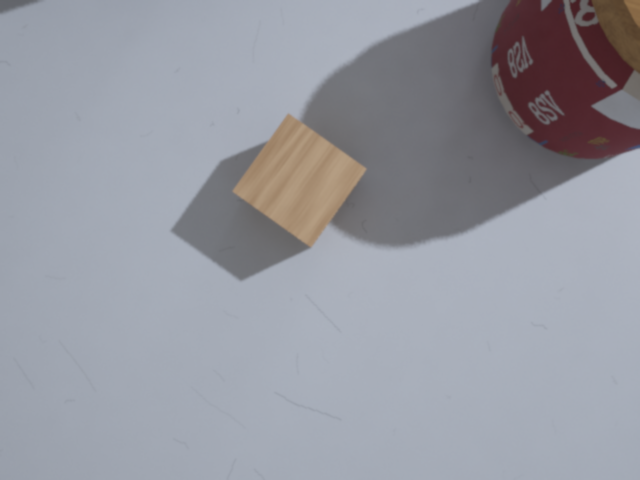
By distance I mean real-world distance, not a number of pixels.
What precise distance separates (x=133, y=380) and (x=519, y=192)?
0.642 ft

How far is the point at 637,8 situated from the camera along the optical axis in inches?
7.33

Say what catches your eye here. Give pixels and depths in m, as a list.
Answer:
- block [299,180]: 0.261 m

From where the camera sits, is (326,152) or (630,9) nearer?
(630,9)

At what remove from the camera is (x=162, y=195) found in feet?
0.979

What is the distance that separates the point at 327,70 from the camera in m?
0.300

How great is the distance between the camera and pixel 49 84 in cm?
29.9

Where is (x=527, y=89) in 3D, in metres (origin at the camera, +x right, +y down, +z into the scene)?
(0.083, -0.060, 0.262)

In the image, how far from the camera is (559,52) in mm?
223

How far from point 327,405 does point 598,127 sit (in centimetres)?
16.3

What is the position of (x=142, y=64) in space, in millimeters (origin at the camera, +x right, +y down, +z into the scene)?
(-81, -80, 299)

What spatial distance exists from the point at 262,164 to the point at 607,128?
0.130m

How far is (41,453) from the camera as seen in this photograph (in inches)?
11.65

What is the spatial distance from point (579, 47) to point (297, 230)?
0.394 feet

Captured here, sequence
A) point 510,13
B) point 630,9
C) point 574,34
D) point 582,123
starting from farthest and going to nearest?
point 510,13 → point 582,123 → point 574,34 → point 630,9

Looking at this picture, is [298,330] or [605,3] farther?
[298,330]

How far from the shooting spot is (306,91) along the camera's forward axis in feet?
0.984

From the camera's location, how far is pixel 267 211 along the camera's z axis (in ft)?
0.854
